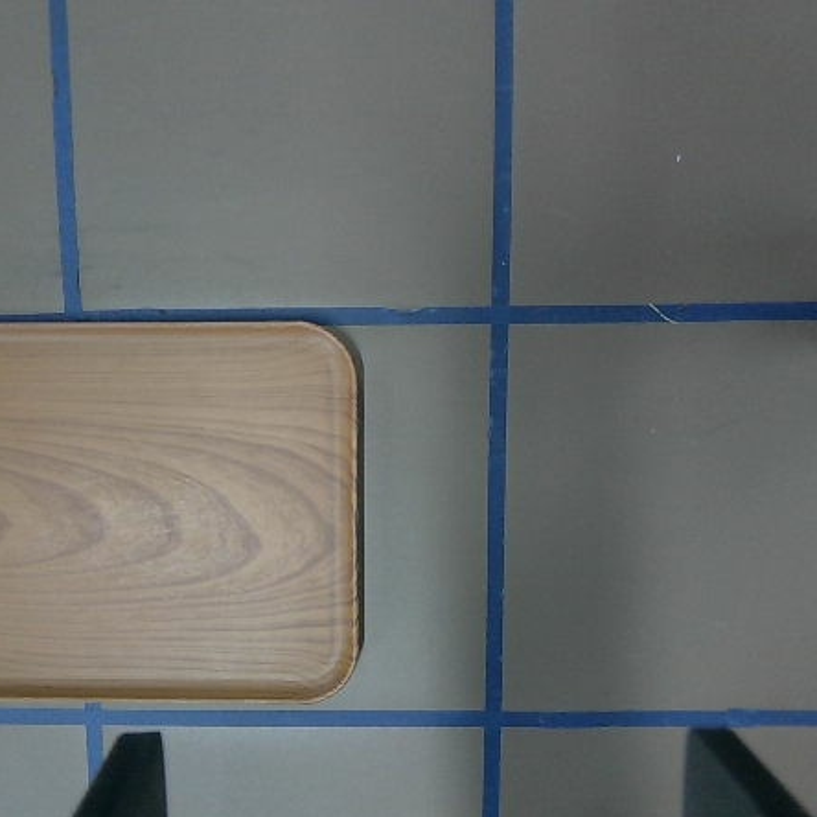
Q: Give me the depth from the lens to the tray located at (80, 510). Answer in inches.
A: 19.8 in
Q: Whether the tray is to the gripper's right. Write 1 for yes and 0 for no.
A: 0
